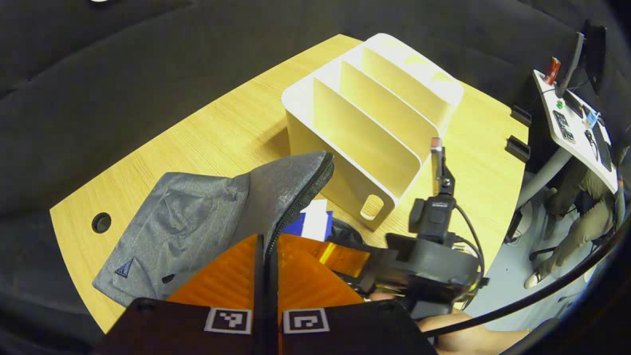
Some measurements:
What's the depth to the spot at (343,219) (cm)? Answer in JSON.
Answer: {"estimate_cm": 46.8}
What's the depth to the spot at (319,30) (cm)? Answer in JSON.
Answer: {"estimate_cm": 73.3}
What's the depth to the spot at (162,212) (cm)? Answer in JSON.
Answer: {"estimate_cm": 40.0}
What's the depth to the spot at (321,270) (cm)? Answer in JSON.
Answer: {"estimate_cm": 11.1}
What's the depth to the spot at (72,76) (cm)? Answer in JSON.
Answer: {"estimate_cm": 23.9}
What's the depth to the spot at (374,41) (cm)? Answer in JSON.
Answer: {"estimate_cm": 50.1}
